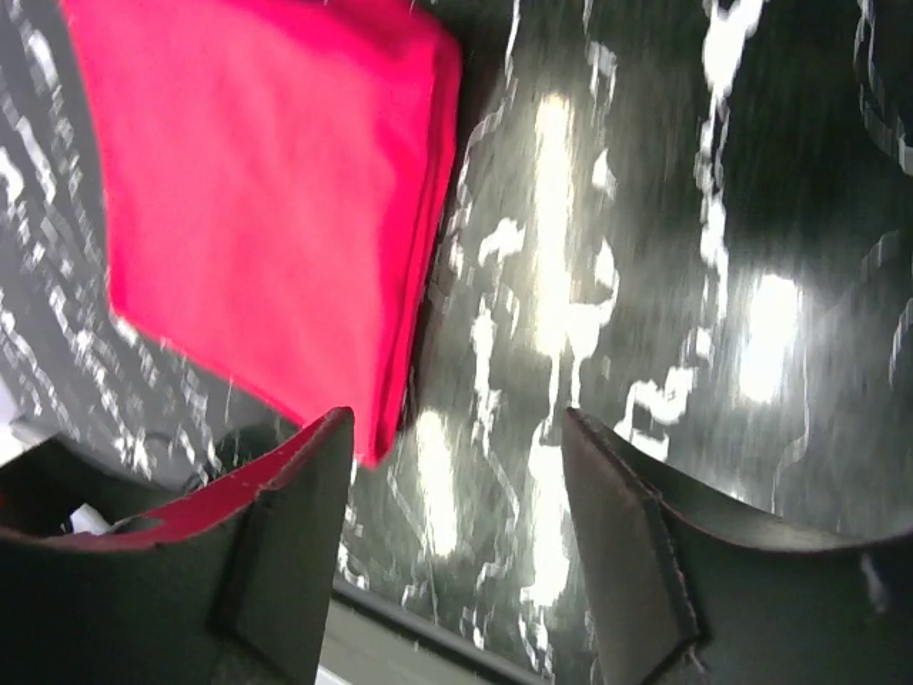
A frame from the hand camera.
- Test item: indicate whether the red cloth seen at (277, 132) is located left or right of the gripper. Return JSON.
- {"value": "left"}
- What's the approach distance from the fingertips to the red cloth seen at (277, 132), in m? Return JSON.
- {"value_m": 0.127}
